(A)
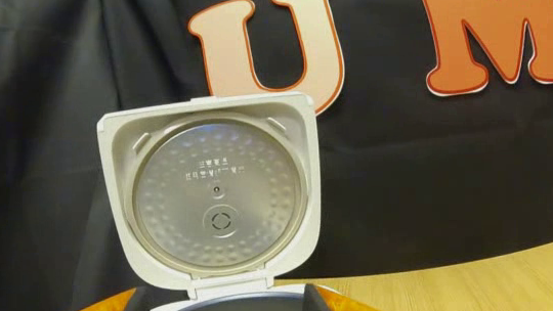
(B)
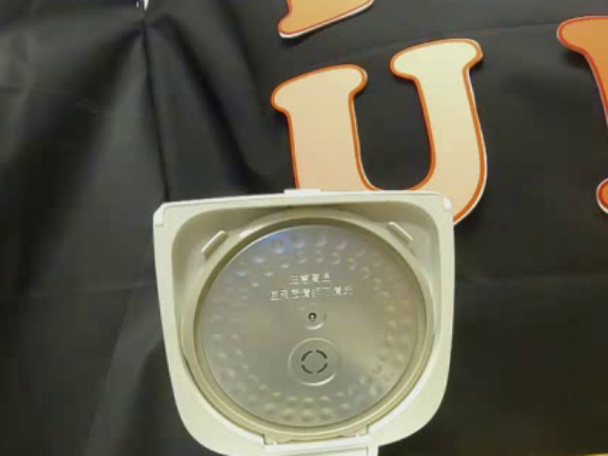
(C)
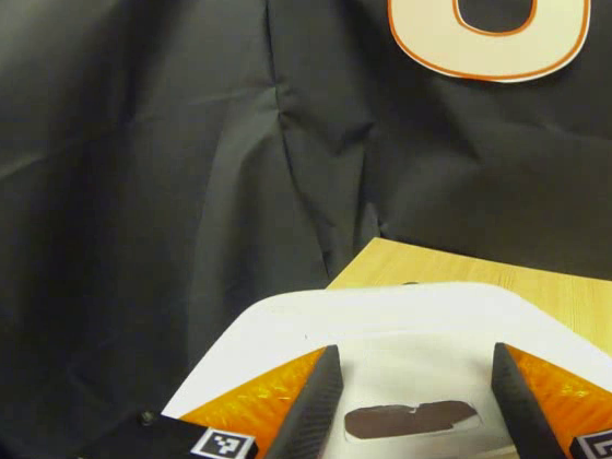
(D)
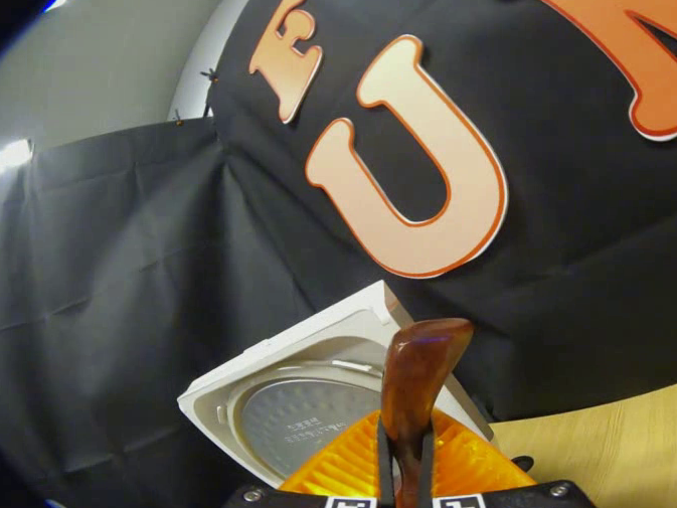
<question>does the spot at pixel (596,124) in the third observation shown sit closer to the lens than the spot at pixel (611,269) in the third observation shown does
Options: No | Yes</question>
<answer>Yes</answer>
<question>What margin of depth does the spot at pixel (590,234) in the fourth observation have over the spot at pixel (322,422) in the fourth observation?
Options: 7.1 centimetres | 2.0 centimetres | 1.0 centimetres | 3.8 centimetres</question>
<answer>7.1 centimetres</answer>
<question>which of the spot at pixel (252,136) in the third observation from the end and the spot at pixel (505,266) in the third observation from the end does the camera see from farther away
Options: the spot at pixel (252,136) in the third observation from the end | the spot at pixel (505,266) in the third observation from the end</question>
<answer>the spot at pixel (252,136) in the third observation from the end</answer>
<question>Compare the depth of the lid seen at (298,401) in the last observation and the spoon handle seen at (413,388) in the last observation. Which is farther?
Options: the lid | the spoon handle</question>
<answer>the lid</answer>
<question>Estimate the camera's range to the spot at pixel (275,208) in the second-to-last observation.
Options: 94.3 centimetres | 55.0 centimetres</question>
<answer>55.0 centimetres</answer>
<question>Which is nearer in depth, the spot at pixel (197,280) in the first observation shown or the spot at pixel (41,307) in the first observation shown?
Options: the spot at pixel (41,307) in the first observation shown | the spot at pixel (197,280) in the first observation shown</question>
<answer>the spot at pixel (197,280) in the first observation shown</answer>
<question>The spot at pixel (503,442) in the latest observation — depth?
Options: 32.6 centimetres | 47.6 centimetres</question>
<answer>47.6 centimetres</answer>
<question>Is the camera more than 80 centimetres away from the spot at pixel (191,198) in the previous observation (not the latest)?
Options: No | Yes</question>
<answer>No</answer>
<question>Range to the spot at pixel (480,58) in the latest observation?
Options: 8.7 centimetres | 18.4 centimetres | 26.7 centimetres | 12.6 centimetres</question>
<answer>26.7 centimetres</answer>
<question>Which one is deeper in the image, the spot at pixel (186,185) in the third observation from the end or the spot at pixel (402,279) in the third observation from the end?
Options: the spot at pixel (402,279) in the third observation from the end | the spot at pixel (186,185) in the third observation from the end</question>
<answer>the spot at pixel (186,185) in the third observation from the end</answer>
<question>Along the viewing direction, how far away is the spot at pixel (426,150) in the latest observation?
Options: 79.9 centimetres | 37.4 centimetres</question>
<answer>37.4 centimetres</answer>
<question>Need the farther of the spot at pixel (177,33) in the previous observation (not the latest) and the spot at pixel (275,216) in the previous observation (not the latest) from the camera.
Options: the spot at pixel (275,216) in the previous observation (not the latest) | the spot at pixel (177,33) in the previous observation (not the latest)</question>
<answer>the spot at pixel (275,216) in the previous observation (not the latest)</answer>
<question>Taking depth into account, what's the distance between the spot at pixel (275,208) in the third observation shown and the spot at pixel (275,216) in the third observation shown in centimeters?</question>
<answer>1.6 centimetres</answer>
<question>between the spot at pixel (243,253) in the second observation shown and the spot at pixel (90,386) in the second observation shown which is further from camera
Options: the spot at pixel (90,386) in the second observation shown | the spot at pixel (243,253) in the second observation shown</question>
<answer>the spot at pixel (90,386) in the second observation shown</answer>
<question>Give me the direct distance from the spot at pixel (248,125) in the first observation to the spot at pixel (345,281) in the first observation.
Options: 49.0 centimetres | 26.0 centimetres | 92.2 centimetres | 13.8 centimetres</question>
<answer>49.0 centimetres</answer>
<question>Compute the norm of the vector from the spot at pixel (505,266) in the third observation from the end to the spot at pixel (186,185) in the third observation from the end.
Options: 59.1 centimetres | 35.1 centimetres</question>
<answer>59.1 centimetres</answer>
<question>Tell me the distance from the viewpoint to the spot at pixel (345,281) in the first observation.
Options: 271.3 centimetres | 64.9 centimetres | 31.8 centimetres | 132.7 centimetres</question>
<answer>64.9 centimetres</answer>
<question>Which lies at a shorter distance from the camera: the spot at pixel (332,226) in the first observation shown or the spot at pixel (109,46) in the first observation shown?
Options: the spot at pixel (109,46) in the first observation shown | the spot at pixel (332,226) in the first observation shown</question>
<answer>the spot at pixel (332,226) in the first observation shown</answer>
